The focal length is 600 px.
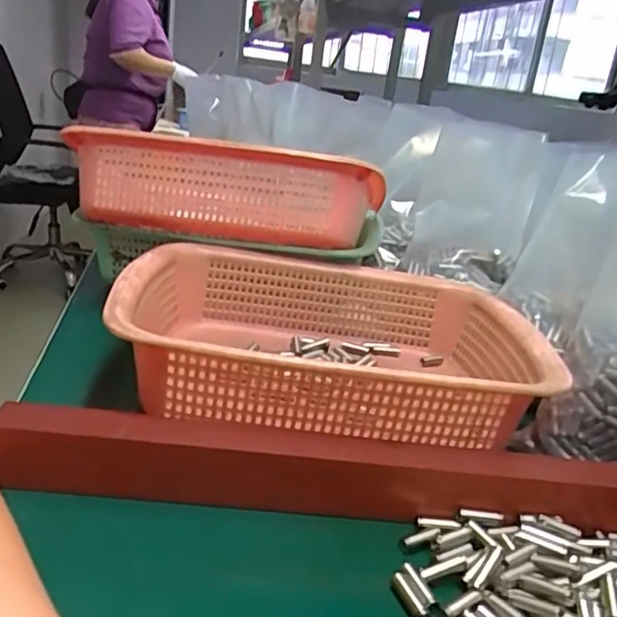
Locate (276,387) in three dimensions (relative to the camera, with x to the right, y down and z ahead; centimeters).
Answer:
(-1.9, 4.6, 34.8)

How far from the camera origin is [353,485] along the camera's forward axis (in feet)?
1.074

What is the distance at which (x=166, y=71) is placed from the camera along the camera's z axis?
210.9 centimetres

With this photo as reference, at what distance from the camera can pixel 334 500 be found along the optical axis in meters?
0.330

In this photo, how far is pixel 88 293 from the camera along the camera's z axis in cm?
57.3

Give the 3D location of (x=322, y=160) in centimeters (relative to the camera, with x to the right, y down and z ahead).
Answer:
(1.2, -12.5, 50.2)

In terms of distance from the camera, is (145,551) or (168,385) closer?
(145,551)

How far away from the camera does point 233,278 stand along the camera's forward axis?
527 mm

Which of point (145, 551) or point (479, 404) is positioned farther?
point (479, 404)

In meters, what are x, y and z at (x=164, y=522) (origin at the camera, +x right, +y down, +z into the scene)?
(-0.078, 0.116, 0.323)

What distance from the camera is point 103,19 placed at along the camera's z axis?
2.046m

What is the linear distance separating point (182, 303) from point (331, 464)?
24.2cm

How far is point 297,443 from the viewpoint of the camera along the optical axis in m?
0.329

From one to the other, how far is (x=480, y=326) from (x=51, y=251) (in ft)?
8.367

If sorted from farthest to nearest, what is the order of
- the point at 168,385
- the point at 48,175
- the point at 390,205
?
the point at 48,175 > the point at 390,205 > the point at 168,385

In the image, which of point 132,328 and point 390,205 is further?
point 390,205

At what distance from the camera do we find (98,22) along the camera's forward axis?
201.1 cm

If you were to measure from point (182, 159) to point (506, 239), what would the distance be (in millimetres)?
433

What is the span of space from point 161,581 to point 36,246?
2.689 m

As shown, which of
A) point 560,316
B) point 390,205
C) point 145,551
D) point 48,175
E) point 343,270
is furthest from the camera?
point 48,175

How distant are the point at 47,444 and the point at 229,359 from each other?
0.103 m

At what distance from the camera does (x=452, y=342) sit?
0.532 meters

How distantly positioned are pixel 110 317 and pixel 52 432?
7.3 cm
